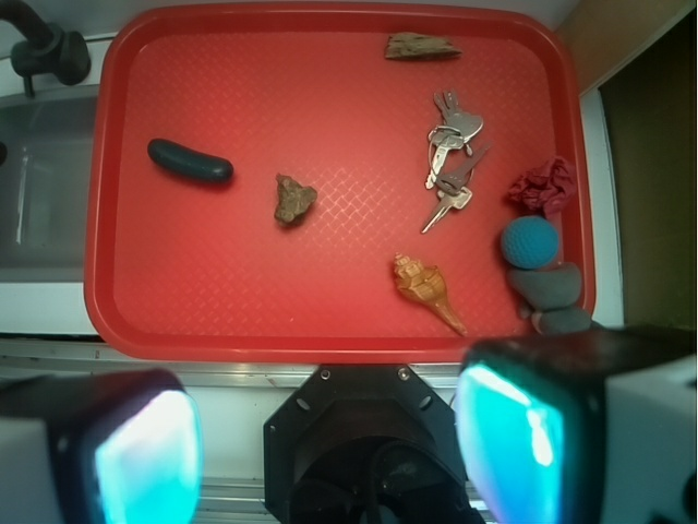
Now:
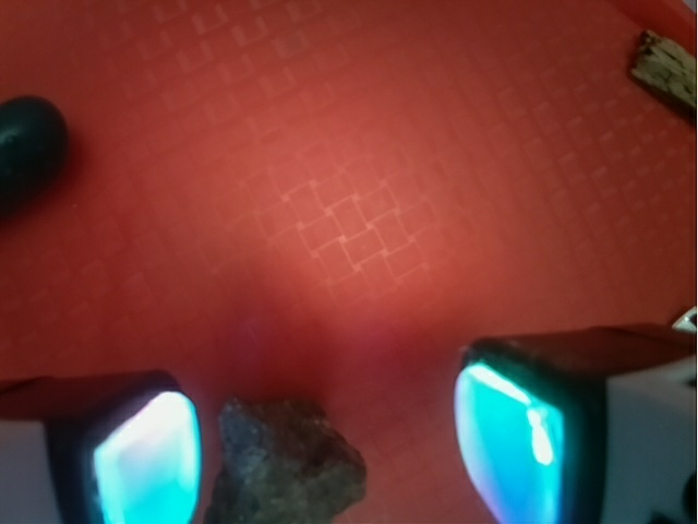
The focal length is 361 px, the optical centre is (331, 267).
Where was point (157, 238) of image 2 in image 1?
[252, 153]
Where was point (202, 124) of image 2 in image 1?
[255, 117]
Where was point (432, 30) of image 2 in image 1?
[316, 66]
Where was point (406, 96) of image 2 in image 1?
[313, 89]
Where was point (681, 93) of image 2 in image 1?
[406, 53]
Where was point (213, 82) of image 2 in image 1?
[254, 104]
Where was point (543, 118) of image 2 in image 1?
[361, 80]
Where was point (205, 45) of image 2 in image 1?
[248, 94]
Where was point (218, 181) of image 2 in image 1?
[265, 132]
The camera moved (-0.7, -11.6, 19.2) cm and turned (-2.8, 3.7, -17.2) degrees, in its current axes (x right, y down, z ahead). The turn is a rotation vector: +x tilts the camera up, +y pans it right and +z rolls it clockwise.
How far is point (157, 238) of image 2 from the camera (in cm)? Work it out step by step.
Match in image 1: (252, 153)
Lens distortion: small
Corrected for the turn = (252, 153) rotated by (2.8, -3.7, 17.2) degrees = (267, 109)
Disparity in y = 109 − 238 = -129 px
Pixels from centre = 109 − 267 = -158 px
Depth = (focal length × move down − pixels from centre × move ahead) / disparity = (361 × (-11.6) − (-158) × 19.2) / (-129) = (-4187.6 − (-3033.6)) / (-129) = -1154 / (-129) = 8.9 cm
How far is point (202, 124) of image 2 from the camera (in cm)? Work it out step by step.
Match in image 1: (255, 117)
Lens distortion: small
Corrected for the turn = (255, 117) rotated by (2.8, -3.7, 17.2) degrees = (281, 74)
Disparity in x = 281 − 202 = 79 px
Pixels from centre = 281 − 331 = -50 px
Depth = (focal length × move right − pixels from centre × move ahead) / disparity = (361 × (-0.7) − (-50) × 19.2) / 79 = (-252.7 − (-960)) / 79 = 707.3 / 79 = 9.0 cm
